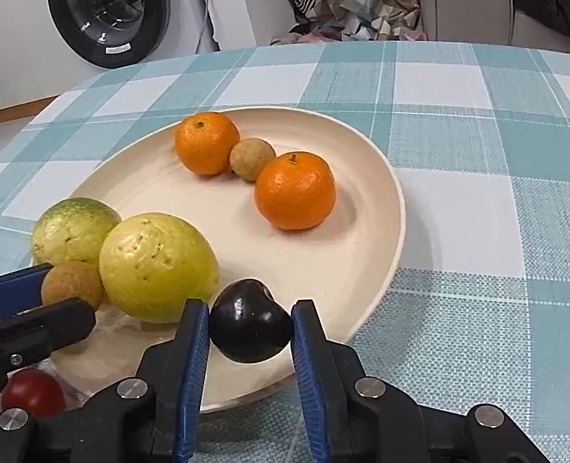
Q: Given the dark plum seen at (250, 329) and pixel (555, 11), return the one closer to the camera.
A. the dark plum seen at (250, 329)
B. pixel (555, 11)
A: A
Q: Given pixel (289, 91) and pixel (495, 333), return the one closer to the camera.
A. pixel (289, 91)
B. pixel (495, 333)
A: B
Q: Given pixel (324, 111) and pixel (380, 341), return the one closer to the camera.
A. pixel (380, 341)
B. pixel (324, 111)
A: A
Q: In the actual world, the dark plum seen at (250, 329) is how far from pixel (495, 333)?
A. 0.11 m
B. 0.21 m
C. 0.41 m
D. 0.81 m
A: A
Q: How far does pixel (324, 111) sit from pixel (380, 341)?
A. 0.31 m
B. 0.19 m
A: B
